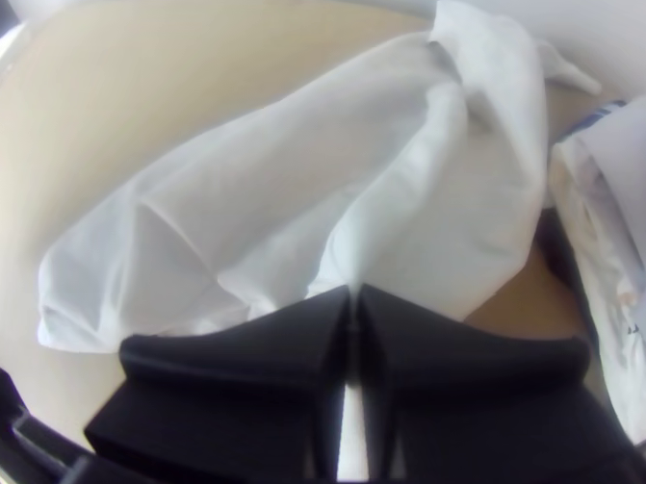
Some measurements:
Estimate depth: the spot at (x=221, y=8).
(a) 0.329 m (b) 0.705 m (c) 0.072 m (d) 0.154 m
a

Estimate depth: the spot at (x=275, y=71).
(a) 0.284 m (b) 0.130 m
a

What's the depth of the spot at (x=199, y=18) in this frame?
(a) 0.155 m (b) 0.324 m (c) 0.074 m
b

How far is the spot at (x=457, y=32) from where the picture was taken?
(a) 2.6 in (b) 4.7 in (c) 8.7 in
c

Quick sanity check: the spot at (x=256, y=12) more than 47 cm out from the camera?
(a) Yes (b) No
b

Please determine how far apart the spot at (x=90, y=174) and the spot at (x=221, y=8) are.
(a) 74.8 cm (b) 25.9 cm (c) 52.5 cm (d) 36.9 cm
b

